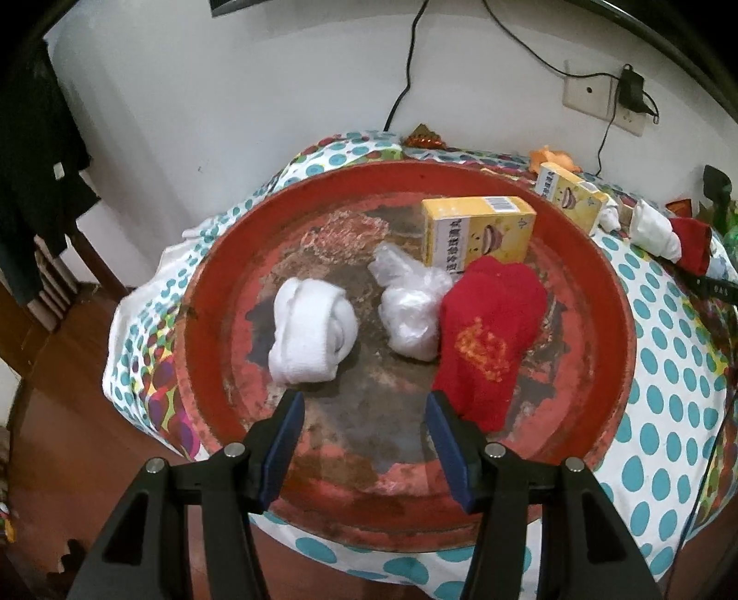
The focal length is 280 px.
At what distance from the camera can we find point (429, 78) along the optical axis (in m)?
0.296

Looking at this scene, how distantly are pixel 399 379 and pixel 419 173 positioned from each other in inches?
8.59

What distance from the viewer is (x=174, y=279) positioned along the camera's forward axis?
47.3cm

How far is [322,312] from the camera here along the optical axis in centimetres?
13.8

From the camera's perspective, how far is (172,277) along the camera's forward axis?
475 mm

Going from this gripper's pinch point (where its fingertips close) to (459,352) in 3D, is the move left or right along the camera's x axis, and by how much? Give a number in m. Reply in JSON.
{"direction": "right", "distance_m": 0.041}

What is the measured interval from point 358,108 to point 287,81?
0.135 m

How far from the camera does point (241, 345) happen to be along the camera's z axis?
0.183 metres

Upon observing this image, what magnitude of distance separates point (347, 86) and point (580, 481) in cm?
49.3

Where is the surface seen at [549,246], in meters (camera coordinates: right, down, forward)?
(0.165, -0.063, 0.211)

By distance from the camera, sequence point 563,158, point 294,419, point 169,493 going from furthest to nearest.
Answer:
point 563,158, point 294,419, point 169,493

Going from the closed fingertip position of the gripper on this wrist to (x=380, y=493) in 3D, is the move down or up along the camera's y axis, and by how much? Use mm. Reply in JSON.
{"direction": "down", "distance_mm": 52}

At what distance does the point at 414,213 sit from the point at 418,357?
6.24 inches

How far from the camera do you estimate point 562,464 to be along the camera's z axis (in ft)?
0.201

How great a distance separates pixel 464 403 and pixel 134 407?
0.434 meters

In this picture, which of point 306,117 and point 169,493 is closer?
point 169,493

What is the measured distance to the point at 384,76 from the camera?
0.999 ft

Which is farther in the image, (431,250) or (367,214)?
(367,214)

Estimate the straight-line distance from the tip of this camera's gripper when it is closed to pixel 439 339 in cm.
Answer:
5.3

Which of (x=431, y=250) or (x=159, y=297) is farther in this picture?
(x=159, y=297)

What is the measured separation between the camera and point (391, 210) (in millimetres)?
265

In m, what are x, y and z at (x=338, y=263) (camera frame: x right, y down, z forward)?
(-0.021, -0.042, 0.224)

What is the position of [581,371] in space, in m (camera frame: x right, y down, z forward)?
(0.141, 0.036, 0.143)

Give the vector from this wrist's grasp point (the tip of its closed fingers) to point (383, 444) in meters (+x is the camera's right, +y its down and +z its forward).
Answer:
(0.010, 0.032, 0.006)

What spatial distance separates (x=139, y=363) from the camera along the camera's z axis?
312 mm

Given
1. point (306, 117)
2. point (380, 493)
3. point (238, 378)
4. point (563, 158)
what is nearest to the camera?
point (380, 493)

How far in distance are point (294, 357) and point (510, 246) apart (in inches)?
6.68
